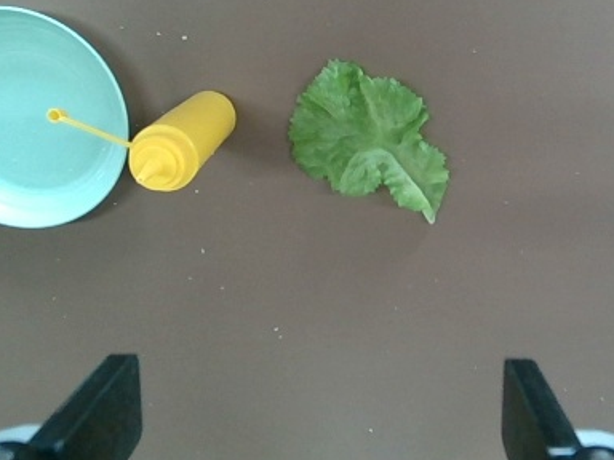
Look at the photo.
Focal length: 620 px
From the image, the width of the green lettuce leaf is estimated at 14.8 centimeters.
Of the yellow squeeze bottle and the mint-green plate, the more distant from the viewpoint is the mint-green plate.
The distance of the mint-green plate seen at (10, 117) from the yellow squeeze bottle seen at (183, 141) is about 24.4 centimeters.
